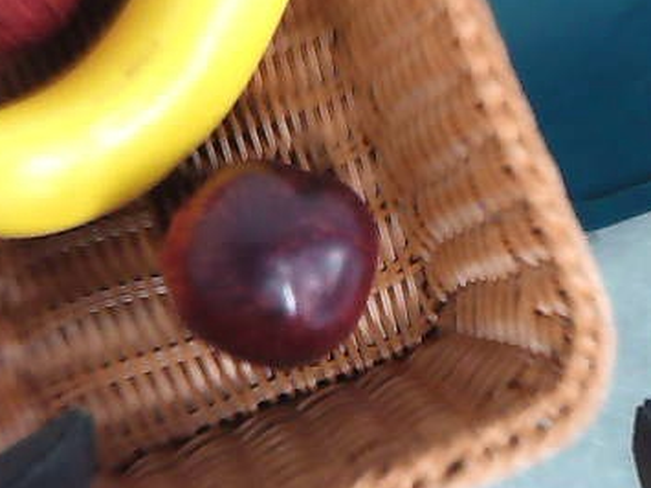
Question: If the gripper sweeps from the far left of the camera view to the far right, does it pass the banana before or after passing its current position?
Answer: Before.

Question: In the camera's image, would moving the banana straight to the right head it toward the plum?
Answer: Yes.

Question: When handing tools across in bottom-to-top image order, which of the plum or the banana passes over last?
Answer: The banana.

